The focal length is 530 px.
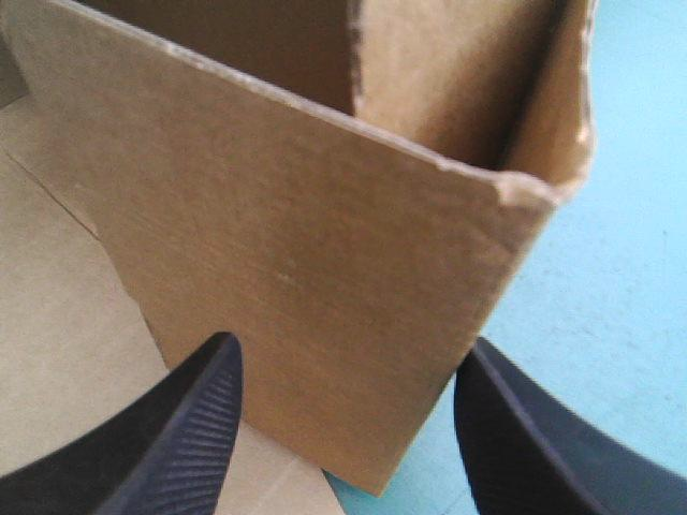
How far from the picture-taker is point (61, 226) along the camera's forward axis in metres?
0.282

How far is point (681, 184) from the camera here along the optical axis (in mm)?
304

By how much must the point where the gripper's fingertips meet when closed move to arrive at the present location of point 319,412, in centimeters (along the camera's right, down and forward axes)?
(-0.9, 2.7, 5.2)

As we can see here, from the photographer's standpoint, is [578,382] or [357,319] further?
[578,382]

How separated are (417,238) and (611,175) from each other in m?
0.266

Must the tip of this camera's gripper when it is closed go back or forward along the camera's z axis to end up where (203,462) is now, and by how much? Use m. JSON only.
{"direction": "back", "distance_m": 0.028}

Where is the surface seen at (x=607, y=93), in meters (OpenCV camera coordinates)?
(0.167, -0.087, 0.337)

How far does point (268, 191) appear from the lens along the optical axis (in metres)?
0.096

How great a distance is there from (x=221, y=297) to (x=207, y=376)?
48 mm

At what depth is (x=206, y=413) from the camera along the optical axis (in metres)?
0.095

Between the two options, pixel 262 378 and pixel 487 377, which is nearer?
pixel 487 377

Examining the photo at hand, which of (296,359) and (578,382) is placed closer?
(296,359)

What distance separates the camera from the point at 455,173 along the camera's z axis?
0.234 feet

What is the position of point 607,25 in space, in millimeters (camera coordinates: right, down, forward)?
(181, -142, 367)

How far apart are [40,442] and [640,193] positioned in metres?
0.327

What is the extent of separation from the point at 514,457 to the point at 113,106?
9.5cm

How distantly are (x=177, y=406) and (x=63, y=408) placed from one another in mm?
188

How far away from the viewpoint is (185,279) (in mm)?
148

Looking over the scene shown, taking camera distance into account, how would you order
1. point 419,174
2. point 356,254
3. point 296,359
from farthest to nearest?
point 296,359 → point 356,254 → point 419,174

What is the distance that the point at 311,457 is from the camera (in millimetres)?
224

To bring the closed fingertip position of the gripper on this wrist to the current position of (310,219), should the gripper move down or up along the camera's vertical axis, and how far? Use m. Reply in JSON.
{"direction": "up", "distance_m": 0.035}

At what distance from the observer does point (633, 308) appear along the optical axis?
26.9cm

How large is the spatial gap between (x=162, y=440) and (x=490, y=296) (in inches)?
2.15

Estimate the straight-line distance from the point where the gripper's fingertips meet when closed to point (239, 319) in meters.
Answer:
0.041

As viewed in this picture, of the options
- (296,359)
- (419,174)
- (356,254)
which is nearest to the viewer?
(419,174)

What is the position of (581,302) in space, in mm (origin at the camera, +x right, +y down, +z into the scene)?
(121, 35, 270)

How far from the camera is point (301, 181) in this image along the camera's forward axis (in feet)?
0.294
